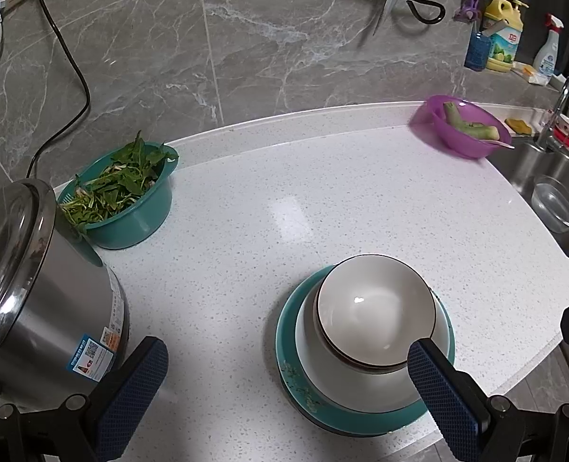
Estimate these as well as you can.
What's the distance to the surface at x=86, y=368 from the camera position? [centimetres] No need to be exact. 23 centimetres
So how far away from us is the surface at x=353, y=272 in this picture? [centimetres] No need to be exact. 28 centimetres
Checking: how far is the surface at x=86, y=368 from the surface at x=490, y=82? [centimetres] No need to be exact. 105 centimetres
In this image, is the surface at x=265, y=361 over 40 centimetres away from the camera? no
